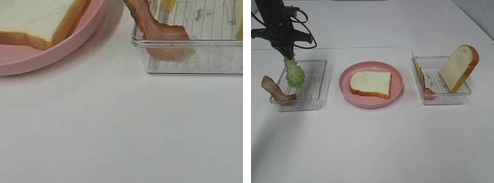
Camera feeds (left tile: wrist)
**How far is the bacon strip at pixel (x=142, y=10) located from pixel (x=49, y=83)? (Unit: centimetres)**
They're about 11.3 centimeters apart.

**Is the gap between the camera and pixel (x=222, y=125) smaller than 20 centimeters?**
No

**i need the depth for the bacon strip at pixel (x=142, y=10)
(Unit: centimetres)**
About 49.8 centimeters.

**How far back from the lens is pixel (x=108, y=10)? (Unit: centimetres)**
The depth is 60.7 centimeters.

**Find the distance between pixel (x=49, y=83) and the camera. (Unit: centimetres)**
Pixel (x=49, y=83) sits about 54.2 centimeters away.

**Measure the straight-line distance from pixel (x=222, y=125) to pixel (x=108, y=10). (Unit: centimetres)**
Straight line: 20.4 centimeters.

